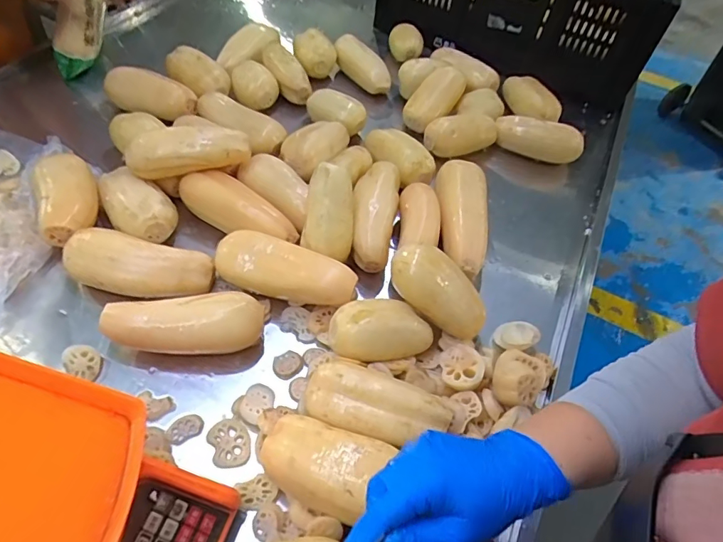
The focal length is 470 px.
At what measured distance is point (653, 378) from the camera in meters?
0.38

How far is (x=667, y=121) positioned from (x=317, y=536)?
259.7 centimetres

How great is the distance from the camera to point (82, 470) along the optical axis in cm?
39.2

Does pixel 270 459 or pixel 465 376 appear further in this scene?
pixel 465 376

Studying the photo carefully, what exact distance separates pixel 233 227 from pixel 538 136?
0.56 m

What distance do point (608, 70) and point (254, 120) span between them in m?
0.88

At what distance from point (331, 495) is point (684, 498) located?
293 millimetres

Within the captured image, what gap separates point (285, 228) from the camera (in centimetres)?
68.3

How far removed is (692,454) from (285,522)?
37.0cm

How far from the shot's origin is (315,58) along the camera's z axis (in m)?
0.95

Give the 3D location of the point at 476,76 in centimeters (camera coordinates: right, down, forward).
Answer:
(22.8, -38.7, 94.0)

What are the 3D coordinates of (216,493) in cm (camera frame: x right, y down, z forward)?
(-13.6, 21.0, 44.5)

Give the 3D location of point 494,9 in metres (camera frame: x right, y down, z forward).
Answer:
(0.271, -0.533, 0.964)

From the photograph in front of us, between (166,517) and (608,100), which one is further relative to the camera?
(608,100)

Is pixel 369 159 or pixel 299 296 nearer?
pixel 299 296

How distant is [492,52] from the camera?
107.2 centimetres

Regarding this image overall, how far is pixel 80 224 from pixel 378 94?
0.60 meters

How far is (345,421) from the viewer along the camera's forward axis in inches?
19.43

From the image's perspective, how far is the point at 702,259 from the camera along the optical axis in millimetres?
1996

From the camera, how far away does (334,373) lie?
513mm

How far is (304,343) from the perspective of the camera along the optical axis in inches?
24.58

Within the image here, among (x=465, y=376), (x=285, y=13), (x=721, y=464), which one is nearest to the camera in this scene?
(x=721, y=464)

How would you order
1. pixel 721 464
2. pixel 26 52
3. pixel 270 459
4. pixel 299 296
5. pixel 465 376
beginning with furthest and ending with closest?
pixel 26 52
pixel 299 296
pixel 465 376
pixel 270 459
pixel 721 464
